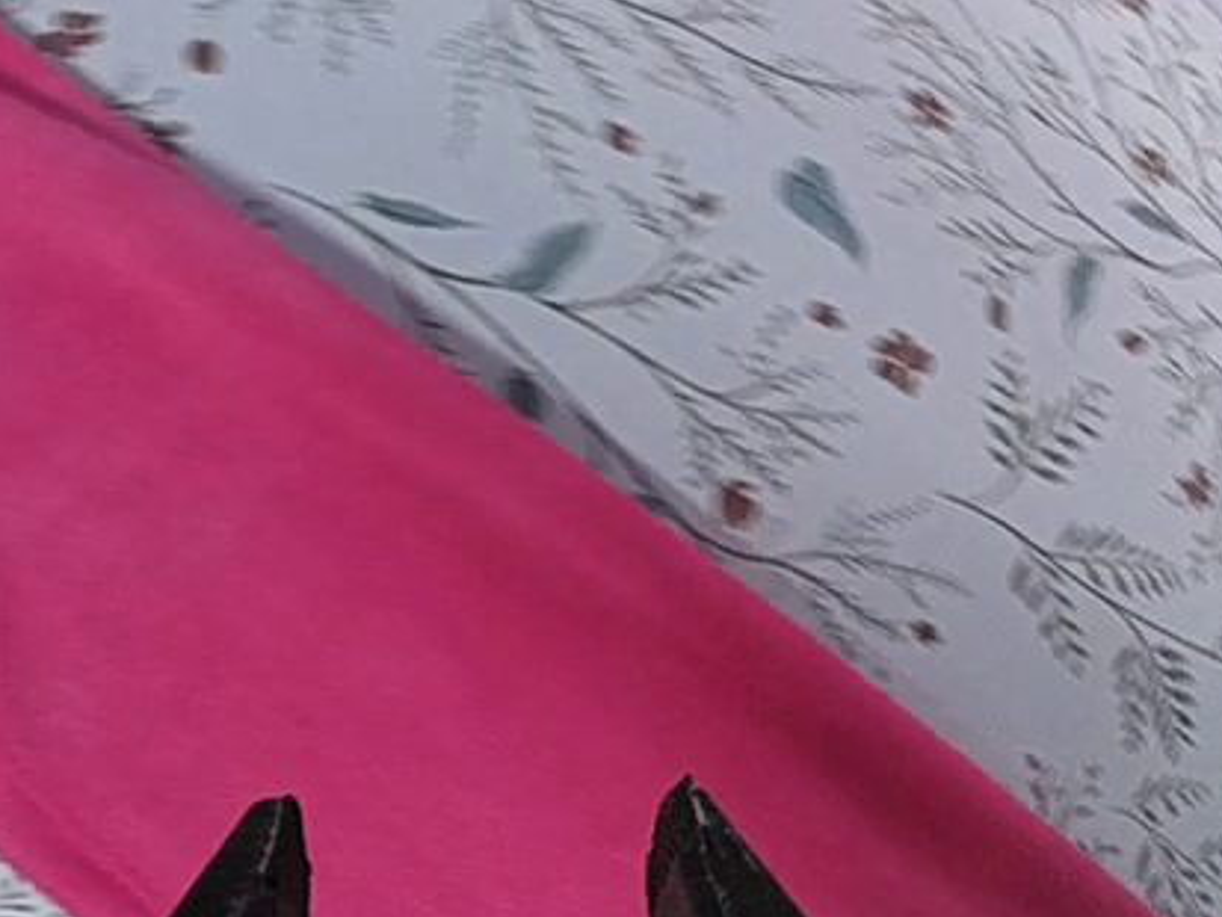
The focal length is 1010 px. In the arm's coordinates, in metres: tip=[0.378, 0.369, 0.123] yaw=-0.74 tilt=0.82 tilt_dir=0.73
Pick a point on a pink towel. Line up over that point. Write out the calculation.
Pink towel: at (155, 548)
Spot straight below the gripper: (428, 766)
Gap right in the picture ~ -0.058 m
Gap up in the picture ~ 0.046 m
Picture right, in the arm's axes = (cos(yaw), sin(yaw)) = (cos(-0.74), sin(-0.74)) = (0.738, -0.674)
Picture up, in the arm's axes = (-sin(yaw), cos(yaw)) = (0.674, 0.738)
Move = gap right * picture right + gap up * picture up = -0.058 * (0.738, -0.674) + 0.046 * (0.674, 0.738) = (-0.012, 0.073) m
Target = tip + move = (0.378, 0.369) + (-0.012, 0.073) = (0.366, 0.442) m
Length of the move = sqrt((-0.012)**2 + 0.073**2) = 0.074 m
Lined up already (within 0.02 m)? 0.074 >= 0.02, so no
